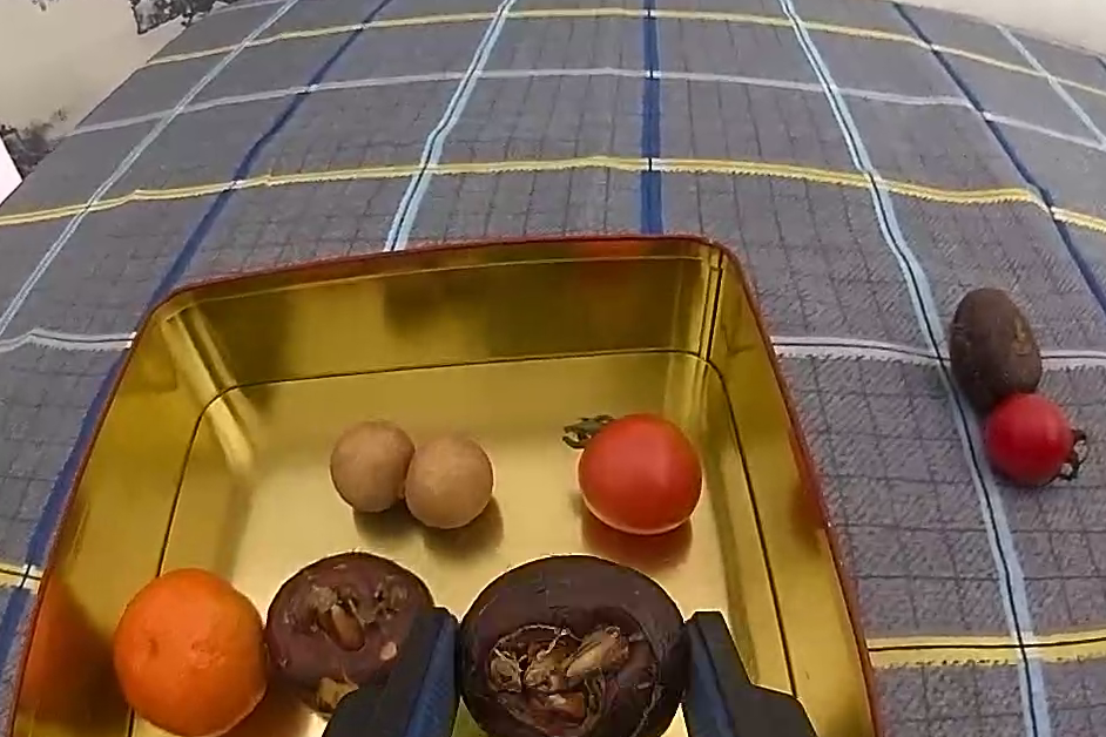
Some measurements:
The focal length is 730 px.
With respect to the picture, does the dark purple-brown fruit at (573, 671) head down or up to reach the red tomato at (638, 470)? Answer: Up
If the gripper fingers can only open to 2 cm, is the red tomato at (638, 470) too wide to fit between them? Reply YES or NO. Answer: YES
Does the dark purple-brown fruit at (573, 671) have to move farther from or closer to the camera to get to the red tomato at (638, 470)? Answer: Farther
